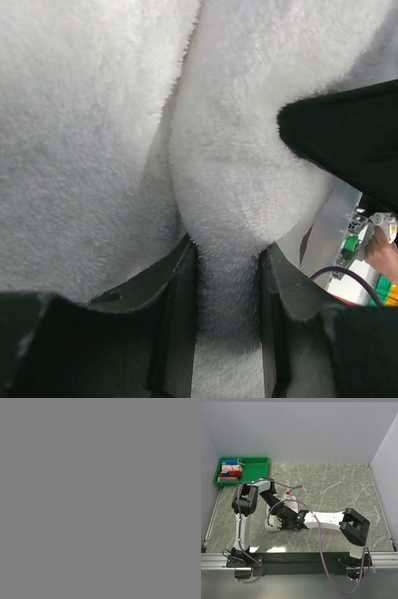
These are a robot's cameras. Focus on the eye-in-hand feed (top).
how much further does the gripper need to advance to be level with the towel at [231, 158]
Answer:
0.8cm
